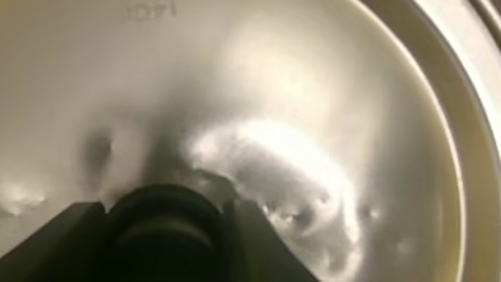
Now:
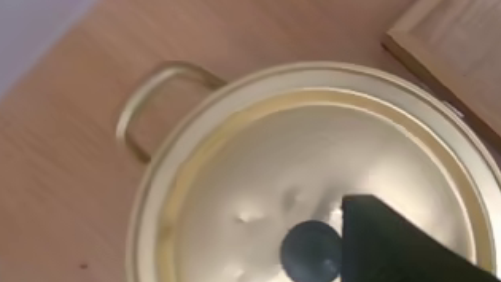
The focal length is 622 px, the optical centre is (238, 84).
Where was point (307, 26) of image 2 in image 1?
out of view
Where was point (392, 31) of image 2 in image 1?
out of view
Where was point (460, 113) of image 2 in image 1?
out of view
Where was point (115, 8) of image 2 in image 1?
out of view
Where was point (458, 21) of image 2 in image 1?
out of view
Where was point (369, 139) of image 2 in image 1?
out of view
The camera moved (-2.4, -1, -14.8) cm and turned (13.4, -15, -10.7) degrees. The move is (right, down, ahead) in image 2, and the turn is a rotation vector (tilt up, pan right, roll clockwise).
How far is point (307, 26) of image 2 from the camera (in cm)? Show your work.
Same point in image 1: out of view, so can't triangulate
Depth ≈ 36.4 cm
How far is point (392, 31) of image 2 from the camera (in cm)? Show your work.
Same point in image 1: out of view, so can't triangulate
Depth ≈ 33.0 cm
